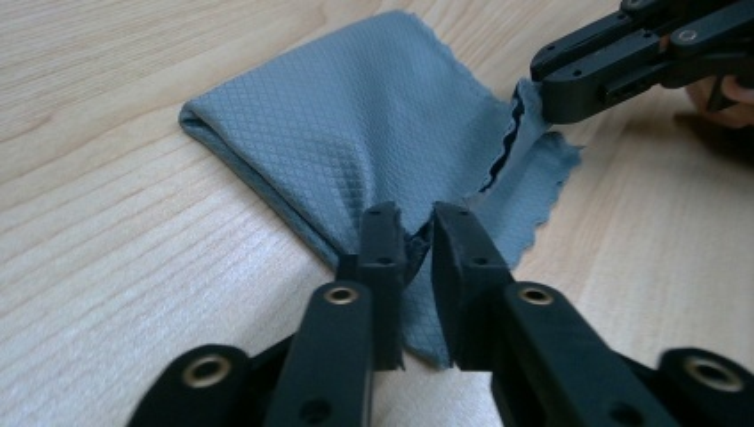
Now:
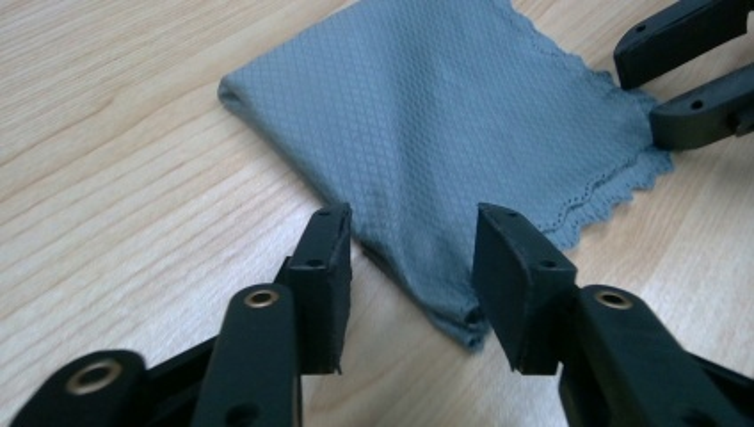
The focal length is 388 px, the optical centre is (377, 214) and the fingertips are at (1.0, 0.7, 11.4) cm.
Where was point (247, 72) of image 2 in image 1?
[214, 97]
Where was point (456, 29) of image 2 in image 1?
[406, 66]
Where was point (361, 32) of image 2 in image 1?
[326, 59]
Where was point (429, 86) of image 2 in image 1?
[385, 115]
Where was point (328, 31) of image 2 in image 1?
[293, 58]
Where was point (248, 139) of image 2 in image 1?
[212, 167]
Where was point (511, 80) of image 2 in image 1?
[452, 118]
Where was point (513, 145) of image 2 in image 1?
[453, 175]
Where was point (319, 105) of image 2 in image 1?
[293, 122]
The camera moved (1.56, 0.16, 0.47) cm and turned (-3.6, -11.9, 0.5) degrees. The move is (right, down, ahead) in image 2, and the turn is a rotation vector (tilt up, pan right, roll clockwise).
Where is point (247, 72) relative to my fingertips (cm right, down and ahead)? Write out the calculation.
Match in image 1: (214, 97)
Lens distortion: small
With the camera's turn undone = (214, 97) rotated by (3.6, 11.9, -0.5) degrees = (299, 79)
Parallax in x = 299 - 247 = 52 px
Pixels from centre = 299 - 377 = -78 px
Depth = (focal length * move right - pixels from centre * move ahead) / parallax = (388 * 1.56 - (-78) * 0.47) / 52 = (605.28 - (-36.66)) / 52 = 641.94 / 52 = 12.3 cm
Right of the camera = (x - centre x) * depth / focal length = (247 - 377) * 12.3 / 388 = -4.1 cm
Down from the camera = (y - centre y) * depth / focal length = (72 - 214) * 12.3 / 388 = -4.5 cm
Offset = (right, down, depth) - fingertips = (-4.1, -4.5, 12.3) - (1.0, 0.7, 11.4) = (-5.1, -5.2, 0.9) cm
If I closed now, would that point be between the fingertips? no
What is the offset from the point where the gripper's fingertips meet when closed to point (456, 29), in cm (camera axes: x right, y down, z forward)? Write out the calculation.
Match in image 1: (406, 66)
Lens distortion: small
With the camera's turn undone = (406, 66) rotated by (3.6, 11.9, -0.5) degrees = (490, 30)
Parallax in x = 490 - 456 = 34 px
Pixels from centre = 490 - 377 = 113 px
Depth = (focal length * move right - pixels from centre * move ahead) / parallax = (388 * 1.56 - 113 * 0.47) / 34 = (605.28 - 53.11) / 34 = 552.17 / 34 = 16.2 cm
Right of the camera = (x - centre x) * depth / focal length = (456 - 377) * 16.2 / 388 = 3.3 cm
Down from the camera = (y - centre y) * depth / focal length = (29 - 214) * 16.2 / 388 = -7.7 cm
Offset = (right, down, depth) - fingertips = (3.3, -7.7, 16.2) - (1.0, 0.7, 11.4) = (2.3, -8.4, 4.8) cm
If I closed now, would that point be between the fingertips? no
